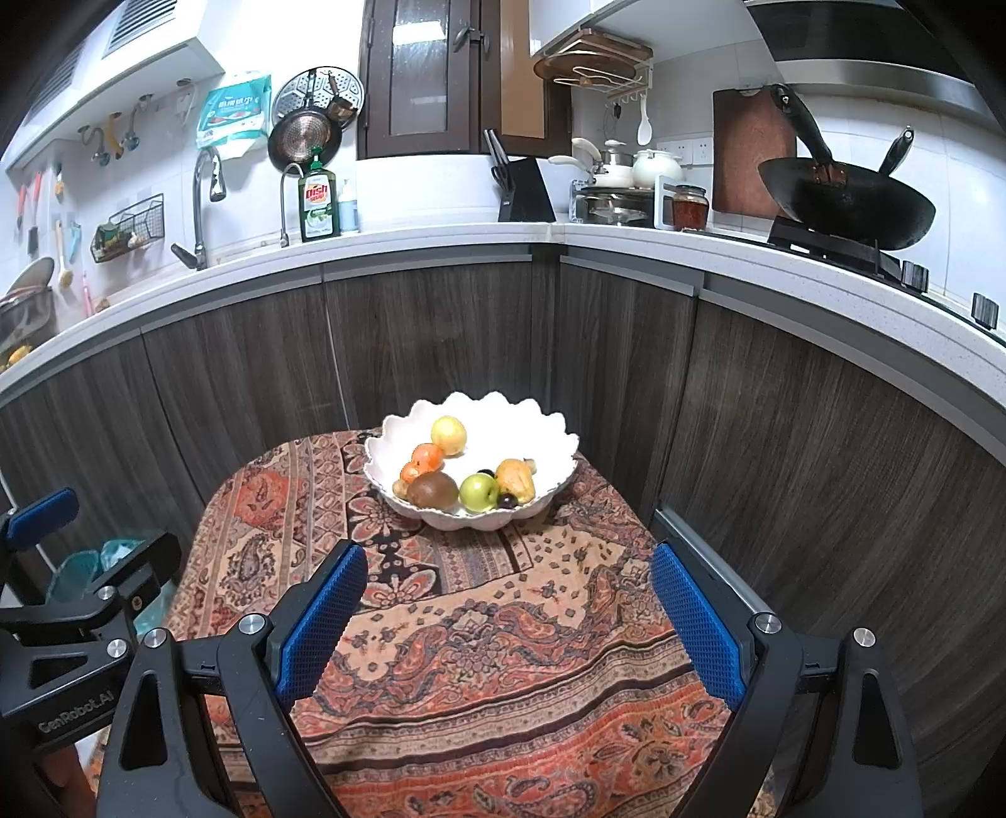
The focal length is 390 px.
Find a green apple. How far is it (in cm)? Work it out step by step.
Pixel: (480, 489)
Edge pixels: (459, 493), (498, 493)
Span in pixels = 498 − 459 = 39 px
Physical span ≈ 4.7 cm
Distance = focal length × physical span ÷ span in pixels = 390 × 4.7 ÷ 39 = 47.0 cm
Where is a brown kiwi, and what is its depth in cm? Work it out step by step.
Pixel: (431, 489)
Edge pixels: (408, 487), (458, 492)
Span in pixels = √((458 − 408)² + (492 − 487)²) = 50 px
Physical span ≈ 6.1 cm
Distance = focal length × physical span ÷ span in pixels = 390 × 6.1 ÷ 50 = 47.6 cm
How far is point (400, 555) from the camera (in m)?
0.43
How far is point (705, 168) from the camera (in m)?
0.81
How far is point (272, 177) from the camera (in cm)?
81.2
